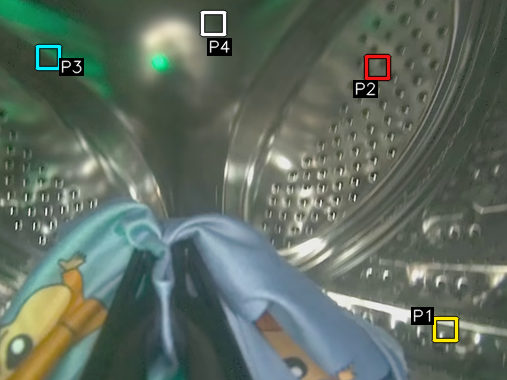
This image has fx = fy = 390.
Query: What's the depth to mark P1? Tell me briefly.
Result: I'd say 31.5cm.
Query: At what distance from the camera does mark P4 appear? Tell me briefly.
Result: That's 30.0cm.
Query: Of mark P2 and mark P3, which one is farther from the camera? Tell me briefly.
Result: Mark P2 is the farther one.
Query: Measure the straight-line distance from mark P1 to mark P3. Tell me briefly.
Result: Around 36.2cm.
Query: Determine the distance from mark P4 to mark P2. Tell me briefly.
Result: The distance is about 14.8cm.
